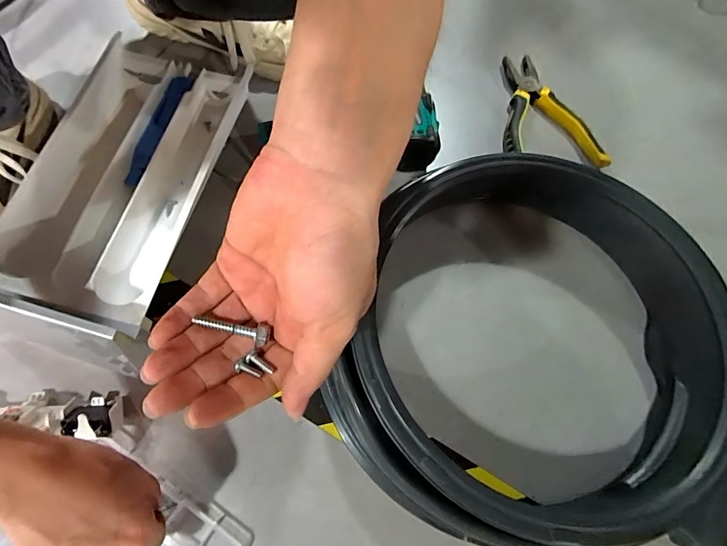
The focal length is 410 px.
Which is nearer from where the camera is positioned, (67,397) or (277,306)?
(277,306)

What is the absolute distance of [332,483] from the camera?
0.372 meters

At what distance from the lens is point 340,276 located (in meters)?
0.162

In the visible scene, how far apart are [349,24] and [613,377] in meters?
0.425

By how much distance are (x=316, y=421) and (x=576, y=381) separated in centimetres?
26.4

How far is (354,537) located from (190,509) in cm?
14.5

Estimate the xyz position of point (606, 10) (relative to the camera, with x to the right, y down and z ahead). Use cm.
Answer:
(34.6, -37.6, 61.4)

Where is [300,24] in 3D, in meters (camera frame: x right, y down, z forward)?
(-0.028, -0.107, 0.174)

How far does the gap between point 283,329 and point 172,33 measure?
0.481m

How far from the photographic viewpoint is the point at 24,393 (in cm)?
36.6

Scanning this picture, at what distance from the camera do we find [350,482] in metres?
0.376

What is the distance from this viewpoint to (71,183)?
1.303ft

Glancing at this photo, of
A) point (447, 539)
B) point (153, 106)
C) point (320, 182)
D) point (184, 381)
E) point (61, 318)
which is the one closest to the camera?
point (320, 182)

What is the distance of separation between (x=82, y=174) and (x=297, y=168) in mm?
366

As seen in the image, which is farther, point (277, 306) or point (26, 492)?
point (26, 492)

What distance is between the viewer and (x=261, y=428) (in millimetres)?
382

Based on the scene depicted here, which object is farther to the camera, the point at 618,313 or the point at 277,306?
the point at 618,313

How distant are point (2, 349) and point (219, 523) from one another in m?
0.272

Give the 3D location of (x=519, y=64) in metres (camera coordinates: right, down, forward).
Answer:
(0.207, -0.281, 0.567)

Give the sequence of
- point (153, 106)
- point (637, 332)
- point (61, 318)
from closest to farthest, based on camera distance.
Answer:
point (61, 318) < point (153, 106) < point (637, 332)

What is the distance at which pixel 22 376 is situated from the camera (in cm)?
37.0

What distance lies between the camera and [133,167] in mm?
394

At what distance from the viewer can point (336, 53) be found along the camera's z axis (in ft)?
0.537
